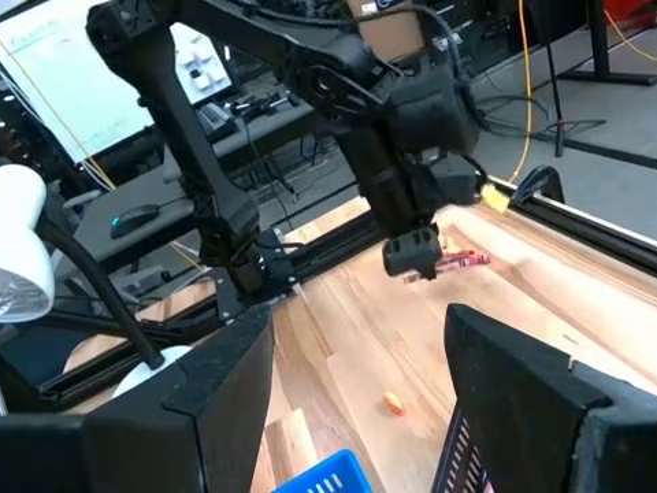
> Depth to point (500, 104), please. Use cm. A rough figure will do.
328
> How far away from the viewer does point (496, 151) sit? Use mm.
2708
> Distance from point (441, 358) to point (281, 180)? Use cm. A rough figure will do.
321
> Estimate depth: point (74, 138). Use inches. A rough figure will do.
114
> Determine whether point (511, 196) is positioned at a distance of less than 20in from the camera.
no
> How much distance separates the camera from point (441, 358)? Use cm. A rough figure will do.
45
